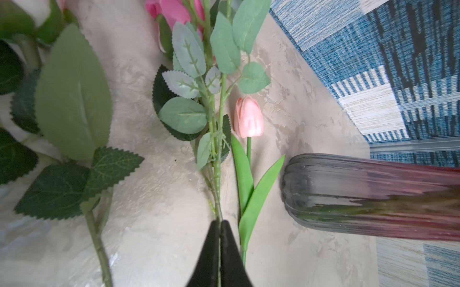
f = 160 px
How far in the gripper's pointing direction does the big leaf at (72, 93) lie beyond the fingertips? I need it in mm. Number only.
Answer:
29
gripper to the big leaf at (72, 93): go left or go right?
Answer:
left
What's the left/right, up/down, in/out move that gets the jaws onto the flower stem at (101, 257)? I need it in mm.
Answer:
81 left, 27 down and 0 forward
Robot self-check: advance 70 mm in gripper direction; still short of the short pink tulip at (248, 126)?
Answer:
Yes
I'm aiming for the short pink tulip at (248, 126): left or right from here?
Answer:
right
vertical offset of the big leaf at (72, 93) from the tool axis in the gripper frame? I need it in mm.
Answer:
69 up
